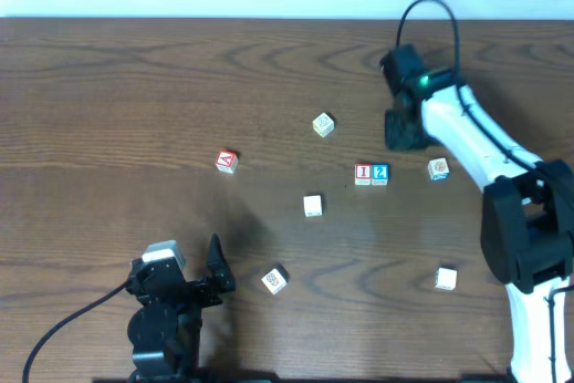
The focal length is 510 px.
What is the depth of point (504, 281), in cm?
56.7
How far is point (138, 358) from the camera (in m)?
0.56
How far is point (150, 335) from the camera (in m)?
0.57
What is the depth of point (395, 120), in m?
0.85
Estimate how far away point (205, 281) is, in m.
0.69
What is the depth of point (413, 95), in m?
0.68
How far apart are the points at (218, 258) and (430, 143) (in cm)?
39.0
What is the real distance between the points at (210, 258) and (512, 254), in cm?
41.0
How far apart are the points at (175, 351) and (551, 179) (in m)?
0.47
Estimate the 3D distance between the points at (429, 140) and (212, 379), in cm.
49.8
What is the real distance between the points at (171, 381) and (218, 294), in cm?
13.8
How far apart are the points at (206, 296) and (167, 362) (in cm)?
14.7
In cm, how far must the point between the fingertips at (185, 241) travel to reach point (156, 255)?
4.7
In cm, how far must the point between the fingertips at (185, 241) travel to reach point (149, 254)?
5.3
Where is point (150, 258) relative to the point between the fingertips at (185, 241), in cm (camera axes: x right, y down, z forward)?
-4.3, 2.3, -2.3
